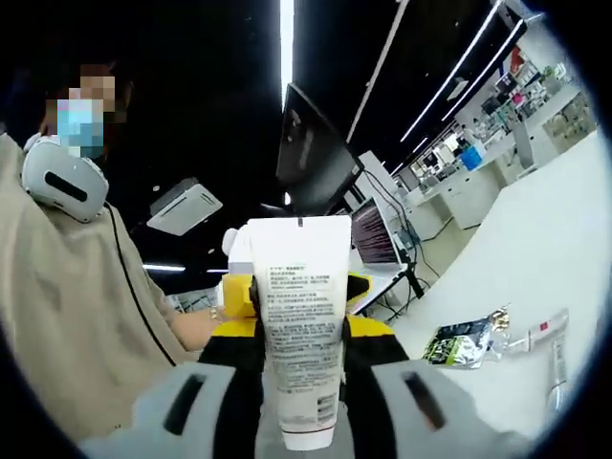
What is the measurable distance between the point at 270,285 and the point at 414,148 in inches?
248.29

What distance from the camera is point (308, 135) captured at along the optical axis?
57.1 cm

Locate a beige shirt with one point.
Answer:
(67, 316)

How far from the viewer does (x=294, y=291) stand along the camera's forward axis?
10.0 cm

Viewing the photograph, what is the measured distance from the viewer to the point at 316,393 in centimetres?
10.0

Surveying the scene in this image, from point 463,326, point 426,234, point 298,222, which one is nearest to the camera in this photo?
point 298,222

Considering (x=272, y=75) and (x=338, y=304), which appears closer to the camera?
(x=338, y=304)

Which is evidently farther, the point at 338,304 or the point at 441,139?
the point at 441,139

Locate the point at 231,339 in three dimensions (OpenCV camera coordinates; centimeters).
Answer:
(-3.2, 5.0, 7.7)

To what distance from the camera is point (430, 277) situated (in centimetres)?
200.1

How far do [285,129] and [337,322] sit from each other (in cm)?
73.0

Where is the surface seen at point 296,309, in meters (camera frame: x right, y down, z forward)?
(-0.004, 0.042, 0.100)

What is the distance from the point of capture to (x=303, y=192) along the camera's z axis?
33.05 inches

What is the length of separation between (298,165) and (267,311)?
0.70 m

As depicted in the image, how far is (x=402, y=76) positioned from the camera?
246.3cm

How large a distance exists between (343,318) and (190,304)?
237.62 inches

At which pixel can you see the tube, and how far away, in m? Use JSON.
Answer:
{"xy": [298, 325], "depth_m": 0.100}

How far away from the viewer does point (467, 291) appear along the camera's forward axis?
0.38 metres

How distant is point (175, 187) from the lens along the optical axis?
2235mm
